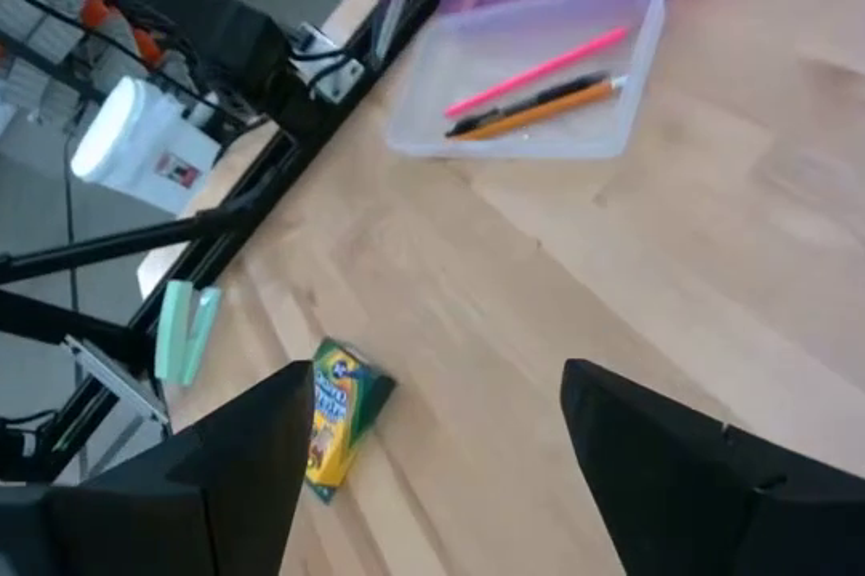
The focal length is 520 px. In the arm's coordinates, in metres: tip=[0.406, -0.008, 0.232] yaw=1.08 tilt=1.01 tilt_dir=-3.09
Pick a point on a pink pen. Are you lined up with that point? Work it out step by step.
Pink pen: at (596, 45)
Going straight down, the gripper lands at: (689, 479)
Gap right in the image ~ 0.010 m (measured parallel to the ground, though from here the point appears left of the landing spot)
Gap up in the image ~ 0.316 m
Image right, in the arm's axes = (cos(yaw), sin(yaw)) = (cos(1.08), sin(1.08)) = (0.471, 0.882)
Image up, in the arm's axes = (-sin(yaw), cos(yaw)) = (-0.882, 0.471)
Move = gap right * image right + gap up * image up = 0.010 * (0.471, 0.882) + 0.316 * (-0.882, 0.471) = (-0.274, 0.158) m
New position = tip + move = (0.406, -0.008) + (-0.274, 0.158) = (0.132, 0.150) m
Distance to move = sqrt((-0.274)**2 + 0.158**2) = 0.316 m
Lined up (within 0.02 m)? 0.316 >= 0.02, so no
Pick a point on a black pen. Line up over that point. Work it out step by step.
Black pen: at (471, 122)
Going straight down, the gripper lands at: (689, 479)
Gap right in the image ~ -0.100 m
Gap up in the image ~ 0.299 m
Image right, in the arm's axes = (cos(yaw), sin(yaw)) = (cos(1.08), sin(1.08)) = (0.471, 0.882)
Image up, in the arm's axes = (-sin(yaw), cos(yaw)) = (-0.882, 0.471)
Move = gap right * image right + gap up * image up = -0.100 * (0.471, 0.882) + 0.299 * (-0.882, 0.471) = (-0.311, 0.053) m
New position = tip + move = (0.406, -0.008) + (-0.311, 0.053) = (0.095, 0.045) m
Distance to move = sqrt((-0.311)**2 + 0.053**2) = 0.315 m
Already lined up (within 0.02 m)? 0.315 >= 0.02, so no
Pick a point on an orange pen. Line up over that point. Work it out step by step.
Orange pen: at (599, 90)
Going straight down, the gripper lands at: (689, 479)
Gap right in the image ~ 0.004 m
Gap up in the image ~ 0.273 m
Image right, in the arm's axes = (cos(yaw), sin(yaw)) = (cos(1.08), sin(1.08)) = (0.471, 0.882)
Image up, in the arm's axes = (-sin(yaw), cos(yaw)) = (-0.882, 0.471)
Move = gap right * image right + gap up * image up = 0.004 * (0.471, 0.882) + 0.273 * (-0.882, 0.471) = (-0.239, 0.132) m
New position = tip + move = (0.406, -0.008) + (-0.239, 0.132) = (0.167, 0.124) m
Distance to move = sqrt((-0.239)**2 + 0.132**2) = 0.273 m
Already lined up (within 0.02 m)? 0.273 >= 0.02, so no
